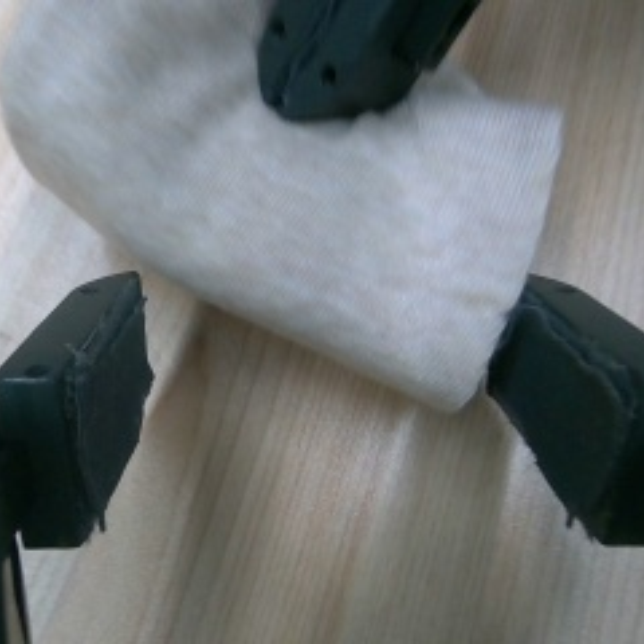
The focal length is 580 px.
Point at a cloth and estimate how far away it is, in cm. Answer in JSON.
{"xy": [347, 229], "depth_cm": 9.1}
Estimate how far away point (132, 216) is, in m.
0.088
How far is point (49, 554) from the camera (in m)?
0.104
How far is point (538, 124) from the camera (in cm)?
9.5
